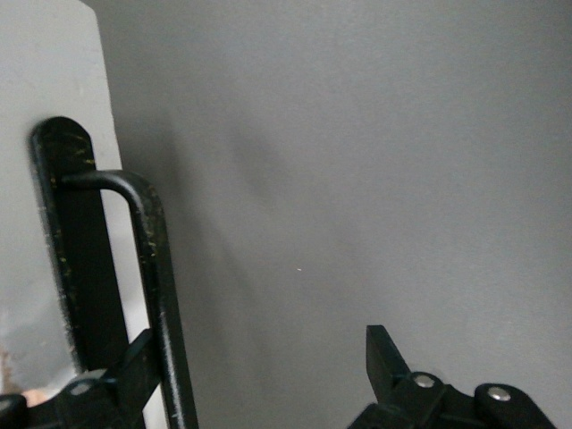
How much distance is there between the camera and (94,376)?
0.394 feet

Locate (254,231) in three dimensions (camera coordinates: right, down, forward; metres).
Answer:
(-0.029, 0.011, 0.290)

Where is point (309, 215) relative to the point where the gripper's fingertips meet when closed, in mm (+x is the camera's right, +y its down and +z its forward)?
(27, -64, 119)

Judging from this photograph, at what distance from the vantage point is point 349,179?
274 mm

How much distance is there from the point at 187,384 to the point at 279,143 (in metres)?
0.188

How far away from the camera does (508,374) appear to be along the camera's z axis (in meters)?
0.291

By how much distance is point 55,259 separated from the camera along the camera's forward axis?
5.44 inches

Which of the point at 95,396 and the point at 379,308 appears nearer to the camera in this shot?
the point at 95,396

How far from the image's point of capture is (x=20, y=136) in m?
0.129

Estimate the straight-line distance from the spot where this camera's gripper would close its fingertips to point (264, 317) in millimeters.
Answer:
142

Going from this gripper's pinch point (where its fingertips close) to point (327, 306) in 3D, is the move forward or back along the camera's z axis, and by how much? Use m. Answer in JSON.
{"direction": "forward", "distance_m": 0.131}

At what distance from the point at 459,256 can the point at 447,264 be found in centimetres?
1.2

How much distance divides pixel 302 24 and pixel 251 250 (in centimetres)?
18.1

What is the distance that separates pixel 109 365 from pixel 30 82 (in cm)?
12.1

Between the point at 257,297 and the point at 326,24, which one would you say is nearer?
the point at 326,24

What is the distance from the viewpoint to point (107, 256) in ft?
0.515

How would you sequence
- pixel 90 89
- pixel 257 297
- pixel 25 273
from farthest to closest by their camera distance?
pixel 257 297 > pixel 90 89 > pixel 25 273

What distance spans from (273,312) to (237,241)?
0.070 m

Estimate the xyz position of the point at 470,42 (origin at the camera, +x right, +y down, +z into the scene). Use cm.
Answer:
(13.1, -12.7, 24.7)

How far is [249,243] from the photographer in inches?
11.51

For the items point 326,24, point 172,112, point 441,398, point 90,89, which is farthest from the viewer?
point 172,112

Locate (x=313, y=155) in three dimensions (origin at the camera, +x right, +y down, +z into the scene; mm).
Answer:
(19, -49, 274)

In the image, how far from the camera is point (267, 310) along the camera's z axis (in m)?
0.302

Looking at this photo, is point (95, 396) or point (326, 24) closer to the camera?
point (95, 396)

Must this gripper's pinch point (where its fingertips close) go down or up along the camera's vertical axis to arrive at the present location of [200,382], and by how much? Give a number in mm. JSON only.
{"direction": "down", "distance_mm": 92}

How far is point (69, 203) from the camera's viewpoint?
14.2cm

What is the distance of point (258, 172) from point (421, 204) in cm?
13.2
